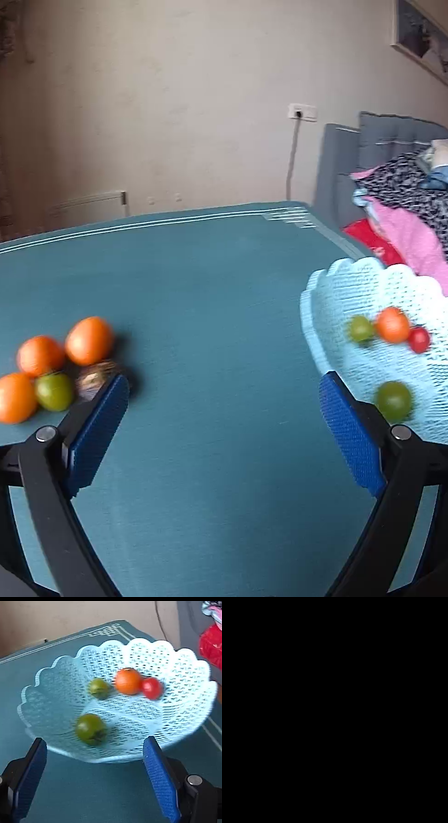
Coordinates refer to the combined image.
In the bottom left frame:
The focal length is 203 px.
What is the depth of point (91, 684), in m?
0.28
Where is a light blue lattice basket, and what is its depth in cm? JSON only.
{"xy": [179, 669], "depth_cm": 24.8}
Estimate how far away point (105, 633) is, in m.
0.51
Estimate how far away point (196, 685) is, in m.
0.21
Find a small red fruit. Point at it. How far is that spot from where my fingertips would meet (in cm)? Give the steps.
Where the fingertips would meet: at (96, 744), depth ≈ 12.9 cm
Small red fruit: at (152, 687), depth ≈ 24.7 cm
Ahead = object depth - fingertip depth = 24.7 - 12.9 = 11.8 cm
Right of the fingertips ≈ 7.0 cm
Down from the fingertips ≈ -3.8 cm
Straight-line distance = √(ahead² + right² + down²) = √(11.8² + 7.0² + (-3.8)²) = 14.2 cm
